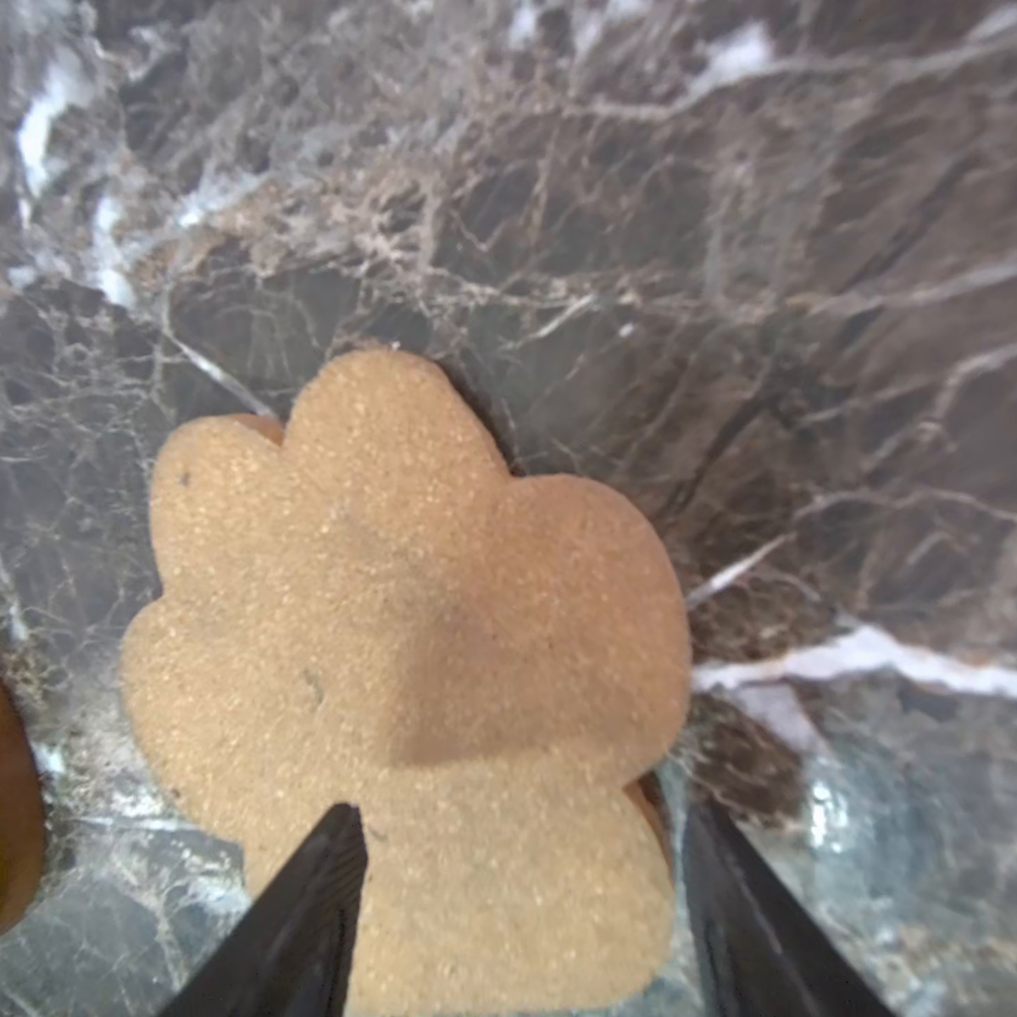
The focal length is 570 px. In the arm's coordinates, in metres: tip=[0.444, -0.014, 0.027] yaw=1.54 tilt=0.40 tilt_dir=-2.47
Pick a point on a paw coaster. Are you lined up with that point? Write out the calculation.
Paw coaster: pixel (407, 632)
Where the gripper would land: (523, 809)
Offset right in the image ≈ -0.022 m
Offset up in the image ≈ 0.028 m
Image right, in the arm's axes = (cos(yaw), sin(yaw)) = (cos(1.54), sin(1.54)) = (0.031, 1.000)
Image up, in the arm's axes = (-sin(yaw), cos(yaw)) = (-1.000, 0.031)
Move = offset right × image right + offset up × image up = -0.022 × (0.031, 1.000) + 0.028 × (-1.000, 0.031) = (-0.029, -0.021) m
New position = tip + move = (0.444, -0.014) + (-0.029, -0.021) = (0.415, -0.035) m
Length of the move = √((-0.029)² + (-0.021)²) = 0.036 m
Lined up (within 0.02 m)? 0.036 ≥ 0.02, so no
